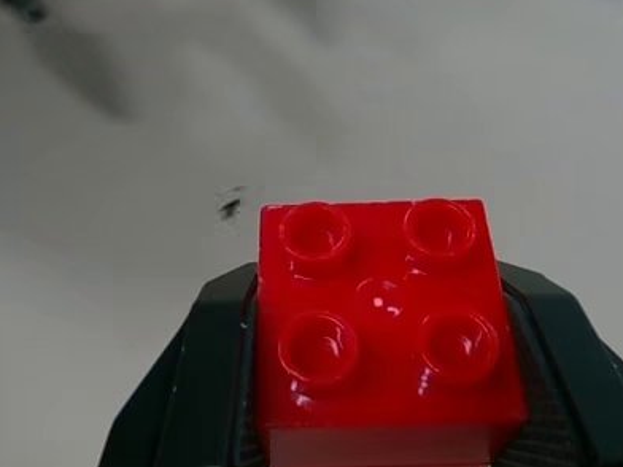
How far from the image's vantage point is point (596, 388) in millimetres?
65

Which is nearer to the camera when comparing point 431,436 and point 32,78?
point 431,436

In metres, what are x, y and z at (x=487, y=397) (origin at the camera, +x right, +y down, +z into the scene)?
(0.020, 0.019, 0.073)

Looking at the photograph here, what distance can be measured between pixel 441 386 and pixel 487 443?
0.038 ft

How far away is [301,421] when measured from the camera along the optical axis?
7.2 cm

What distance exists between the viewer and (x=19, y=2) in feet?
0.495

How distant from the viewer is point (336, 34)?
0.710ft

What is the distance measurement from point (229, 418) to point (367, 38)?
179mm

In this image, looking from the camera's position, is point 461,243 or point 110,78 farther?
point 110,78

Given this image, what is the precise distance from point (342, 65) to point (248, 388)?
0.522 feet

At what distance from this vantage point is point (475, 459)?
0.084 metres

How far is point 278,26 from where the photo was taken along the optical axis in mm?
217

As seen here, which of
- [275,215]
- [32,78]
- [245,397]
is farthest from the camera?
[32,78]

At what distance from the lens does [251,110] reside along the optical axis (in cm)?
19.5

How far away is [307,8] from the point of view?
0.223 m

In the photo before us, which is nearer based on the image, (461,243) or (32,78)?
(461,243)

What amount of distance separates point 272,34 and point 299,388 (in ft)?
0.548

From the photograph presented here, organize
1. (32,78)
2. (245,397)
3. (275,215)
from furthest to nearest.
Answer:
(32,78) → (275,215) → (245,397)

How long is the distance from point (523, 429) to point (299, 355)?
1.07 inches

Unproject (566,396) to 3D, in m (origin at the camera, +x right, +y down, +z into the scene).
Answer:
(0.026, 0.017, 0.064)

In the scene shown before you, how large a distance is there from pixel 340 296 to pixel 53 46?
0.171 m

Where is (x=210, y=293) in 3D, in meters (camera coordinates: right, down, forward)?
(-0.013, 0.008, 0.080)

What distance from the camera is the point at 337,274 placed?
3.22 inches
